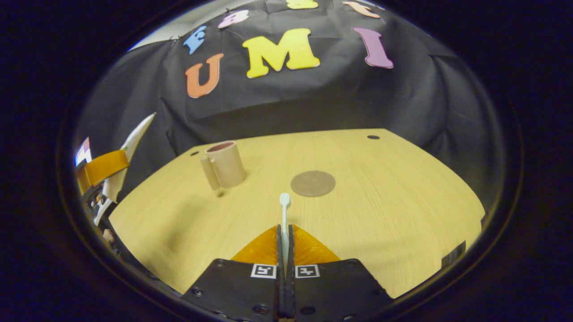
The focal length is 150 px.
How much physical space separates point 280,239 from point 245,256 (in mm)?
38

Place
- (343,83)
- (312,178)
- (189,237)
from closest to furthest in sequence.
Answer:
(189,237) → (312,178) → (343,83)

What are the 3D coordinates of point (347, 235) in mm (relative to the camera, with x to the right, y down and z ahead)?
(83, 113, 166)

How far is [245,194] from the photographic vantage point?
0.287 m

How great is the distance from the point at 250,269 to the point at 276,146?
19.73 inches

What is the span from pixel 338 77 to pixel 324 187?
541 mm

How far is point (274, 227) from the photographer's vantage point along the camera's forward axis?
134 mm

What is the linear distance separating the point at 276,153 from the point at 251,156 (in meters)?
0.086

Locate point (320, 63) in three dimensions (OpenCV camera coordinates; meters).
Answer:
(0.145, -0.508, 0.473)

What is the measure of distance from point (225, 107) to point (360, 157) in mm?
693

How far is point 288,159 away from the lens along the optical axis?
42.2 cm

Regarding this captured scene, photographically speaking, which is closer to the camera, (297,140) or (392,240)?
(392,240)

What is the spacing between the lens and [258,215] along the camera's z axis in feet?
0.749

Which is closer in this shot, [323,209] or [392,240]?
[392,240]

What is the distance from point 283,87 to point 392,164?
22.27 inches

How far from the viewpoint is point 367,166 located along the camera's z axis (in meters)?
0.326

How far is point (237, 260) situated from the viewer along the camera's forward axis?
0.074 metres

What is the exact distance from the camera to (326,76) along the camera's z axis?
49.8 centimetres

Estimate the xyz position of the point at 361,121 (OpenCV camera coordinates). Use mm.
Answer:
(342, -227, 580)

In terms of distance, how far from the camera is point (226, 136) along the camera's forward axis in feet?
2.423

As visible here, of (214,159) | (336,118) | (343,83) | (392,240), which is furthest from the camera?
(336,118)

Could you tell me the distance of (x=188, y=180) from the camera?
1.241 feet

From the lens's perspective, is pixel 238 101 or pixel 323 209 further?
pixel 238 101
